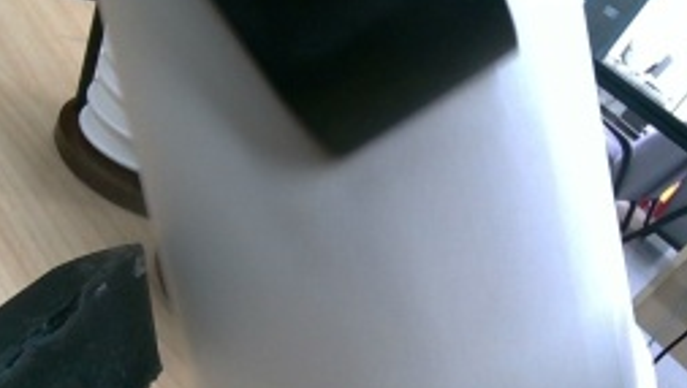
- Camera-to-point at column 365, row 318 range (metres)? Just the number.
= 0.064
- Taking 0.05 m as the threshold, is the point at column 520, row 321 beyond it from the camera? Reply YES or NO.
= YES.
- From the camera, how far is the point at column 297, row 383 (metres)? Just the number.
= 0.068
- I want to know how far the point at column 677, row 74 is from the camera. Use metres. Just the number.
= 4.396
